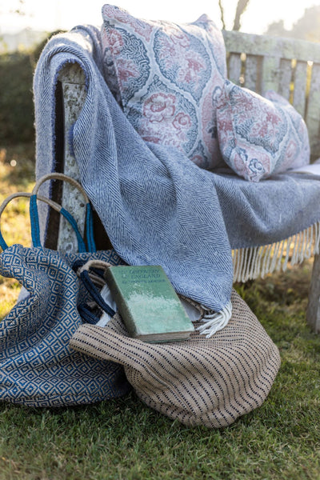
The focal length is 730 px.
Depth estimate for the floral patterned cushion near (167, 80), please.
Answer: I'd estimate 185.3 centimetres.
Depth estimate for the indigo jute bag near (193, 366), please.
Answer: I'd estimate 143.0 centimetres.
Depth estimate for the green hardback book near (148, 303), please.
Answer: I'd estimate 155.1 centimetres.
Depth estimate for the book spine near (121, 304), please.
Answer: I'd estimate 154.0 centimetres.
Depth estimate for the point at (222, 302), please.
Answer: I'd estimate 162.3 centimetres.
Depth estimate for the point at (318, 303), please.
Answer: I'd estimate 207.4 centimetres.
